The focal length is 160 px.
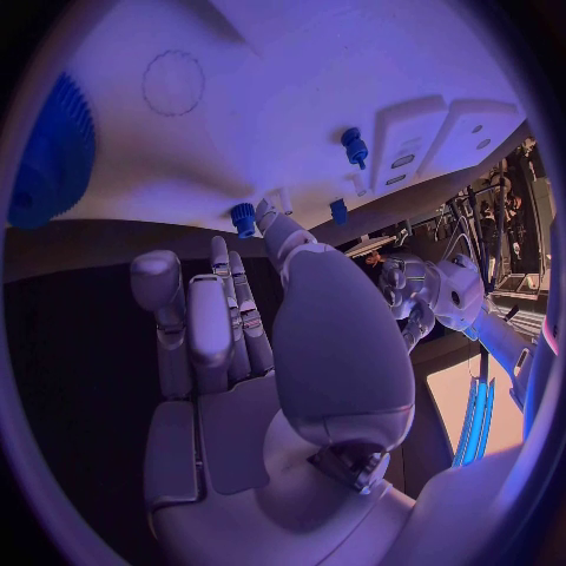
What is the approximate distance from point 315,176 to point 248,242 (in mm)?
164

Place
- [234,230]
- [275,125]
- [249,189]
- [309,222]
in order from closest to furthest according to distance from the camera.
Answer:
[275,125], [249,189], [234,230], [309,222]

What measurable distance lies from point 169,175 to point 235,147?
0.040 metres

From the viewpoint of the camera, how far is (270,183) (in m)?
0.116

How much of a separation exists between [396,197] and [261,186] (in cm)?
25.2

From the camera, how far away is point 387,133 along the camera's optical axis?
0.072m

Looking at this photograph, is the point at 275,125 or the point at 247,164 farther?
the point at 247,164

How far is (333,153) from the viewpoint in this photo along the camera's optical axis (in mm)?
98

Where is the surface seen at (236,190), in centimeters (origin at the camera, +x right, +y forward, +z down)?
(-3.2, 11.0, -5.6)

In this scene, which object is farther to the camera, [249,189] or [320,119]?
[249,189]

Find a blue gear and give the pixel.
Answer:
(53, 155)

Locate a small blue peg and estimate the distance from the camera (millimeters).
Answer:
(339,211), 179 millimeters

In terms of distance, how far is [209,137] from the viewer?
0.061 m

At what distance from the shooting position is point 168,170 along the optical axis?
67 mm

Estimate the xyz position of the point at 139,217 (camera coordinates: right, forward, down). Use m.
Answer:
(-0.102, 0.087, -0.038)

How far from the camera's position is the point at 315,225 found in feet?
0.858

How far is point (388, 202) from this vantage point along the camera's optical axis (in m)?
0.237

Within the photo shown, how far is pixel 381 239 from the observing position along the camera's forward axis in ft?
4.230
